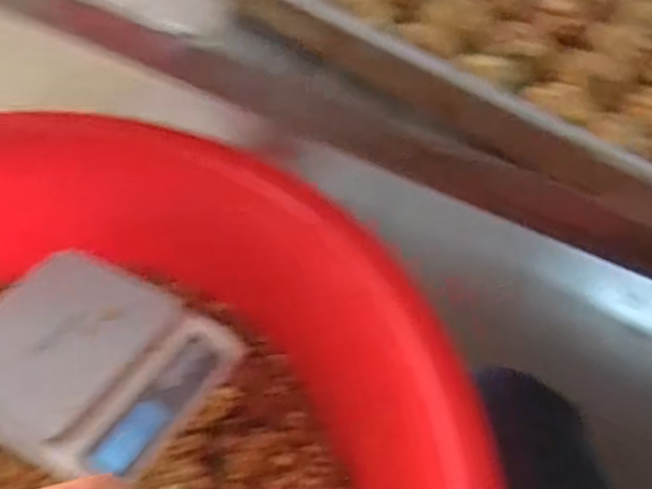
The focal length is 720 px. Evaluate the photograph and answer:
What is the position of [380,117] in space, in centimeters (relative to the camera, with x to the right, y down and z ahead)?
(3.3, -7.7, 43.5)

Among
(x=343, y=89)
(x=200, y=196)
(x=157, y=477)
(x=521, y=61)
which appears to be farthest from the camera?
(x=200, y=196)

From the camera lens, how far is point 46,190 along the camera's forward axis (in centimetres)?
64.5

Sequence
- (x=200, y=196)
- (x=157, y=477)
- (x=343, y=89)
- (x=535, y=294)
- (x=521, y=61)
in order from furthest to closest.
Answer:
(x=535, y=294), (x=200, y=196), (x=157, y=477), (x=343, y=89), (x=521, y=61)

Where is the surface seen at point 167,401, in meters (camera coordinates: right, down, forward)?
(-0.116, 0.116, 0.558)

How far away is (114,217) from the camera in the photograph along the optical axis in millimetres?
653

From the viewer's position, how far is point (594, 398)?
1.174m

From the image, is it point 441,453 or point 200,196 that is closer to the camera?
point 441,453

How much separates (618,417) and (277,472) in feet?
2.613

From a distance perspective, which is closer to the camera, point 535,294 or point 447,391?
point 447,391

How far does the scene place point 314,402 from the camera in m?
0.605

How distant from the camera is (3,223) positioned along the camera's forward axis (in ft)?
2.173

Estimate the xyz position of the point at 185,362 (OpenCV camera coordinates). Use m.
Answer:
(-0.106, 0.091, 0.579)

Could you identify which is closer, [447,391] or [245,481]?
[447,391]

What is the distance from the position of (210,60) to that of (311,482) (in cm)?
31.5

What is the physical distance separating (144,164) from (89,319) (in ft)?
0.426

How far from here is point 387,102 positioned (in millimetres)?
425

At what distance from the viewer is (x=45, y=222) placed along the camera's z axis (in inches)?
26.01

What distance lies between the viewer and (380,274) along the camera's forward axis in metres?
0.502

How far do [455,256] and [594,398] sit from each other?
332mm

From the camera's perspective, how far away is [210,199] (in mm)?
611

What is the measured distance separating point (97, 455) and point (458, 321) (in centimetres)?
82.7

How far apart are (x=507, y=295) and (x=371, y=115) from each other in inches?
33.53
